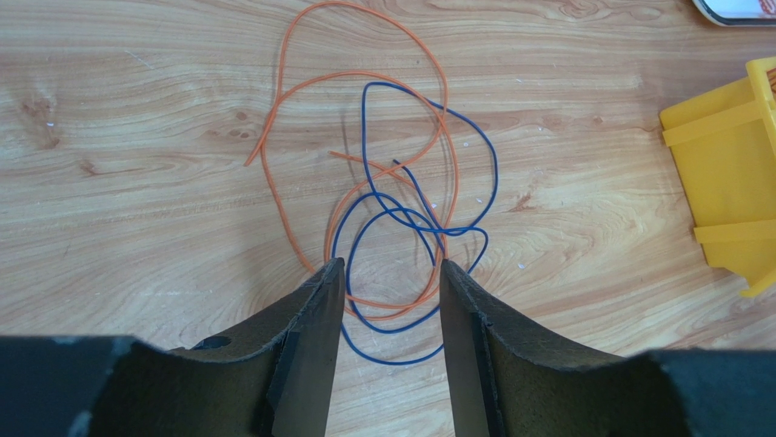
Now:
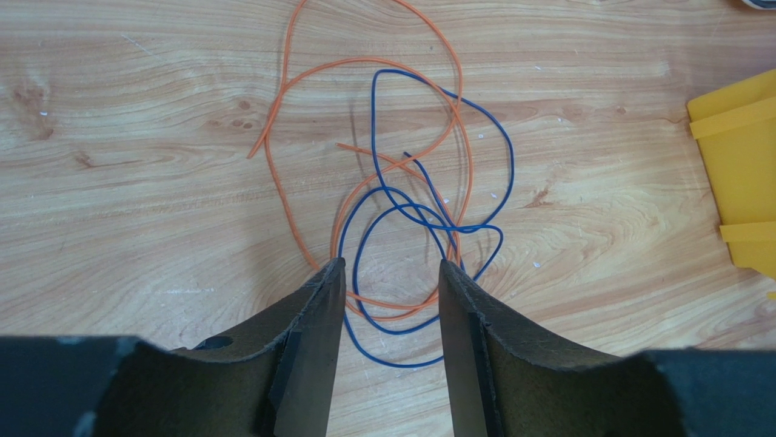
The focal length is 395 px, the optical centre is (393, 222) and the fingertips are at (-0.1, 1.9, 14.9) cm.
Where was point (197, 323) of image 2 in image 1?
[197, 324]
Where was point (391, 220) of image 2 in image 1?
[382, 224]
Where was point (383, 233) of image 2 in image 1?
[374, 237]
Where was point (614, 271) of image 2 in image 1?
[595, 272]
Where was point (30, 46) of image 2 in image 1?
[38, 61]
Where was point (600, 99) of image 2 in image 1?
[578, 109]
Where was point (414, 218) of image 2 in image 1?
[403, 221]
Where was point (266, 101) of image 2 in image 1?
[262, 112]
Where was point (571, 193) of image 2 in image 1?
[553, 198]
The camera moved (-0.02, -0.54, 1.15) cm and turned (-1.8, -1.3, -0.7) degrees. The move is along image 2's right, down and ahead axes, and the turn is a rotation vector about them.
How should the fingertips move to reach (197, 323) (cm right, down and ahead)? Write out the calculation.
In image 1: (197, 324)
Lens distortion: small, but the point shifts too little to triangulate reliably
Depth by eye ≈ 19.2 cm
Right of the camera = (x - centre x) × depth / focal length = (197 - 393) × 19.2 / 395 = -9.5 cm
Down from the camera = (y - centre y) × depth / focal length = (323 - 222) × 19.2 / 395 = 4.9 cm
Offset = (right, down, depth) - fingertips = (-9.5, 4.9, 19.2) - (-0.1, 1.9, 14.9) = (-9.4, 3.0, 4.3) cm
Between the fingers? no
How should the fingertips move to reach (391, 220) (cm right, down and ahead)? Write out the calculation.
In image 1: (382, 224)
Lens distortion: small
With the camera's turn undone = (382, 224) rotated by (1.8, 1.3, 0.7) degrees = (391, 212)
Shift in y = 212 - 220 = -8 px, too small to triangulate
Depth by eye ≈ 23.2 cm
Right of the camera = (x - centre x) × depth / focal length = (391 - 393) × 23.2 / 395 = -0.1 cm
Down from the camera = (y - centre y) × depth / focal length = (220 - 222) × 23.2 / 395 = -0.1 cm
Offset = (right, down, depth) - fingertips = (-0.1, -0.1, 23.2) - (-0.1, 1.9, 14.9) = (0.0, -2.0, 8.3) cm
Between the fingers? no
